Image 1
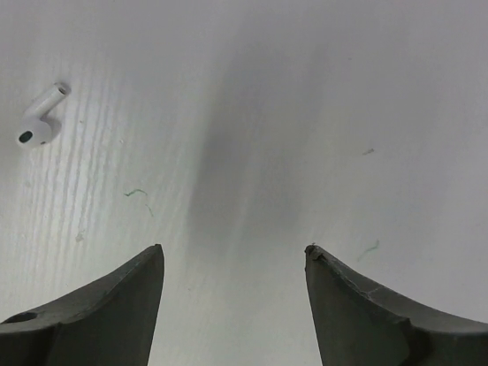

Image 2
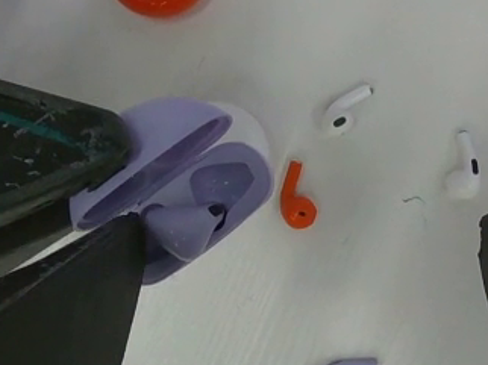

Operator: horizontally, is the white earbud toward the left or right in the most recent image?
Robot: right
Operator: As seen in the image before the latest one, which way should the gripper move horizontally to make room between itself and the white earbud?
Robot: right
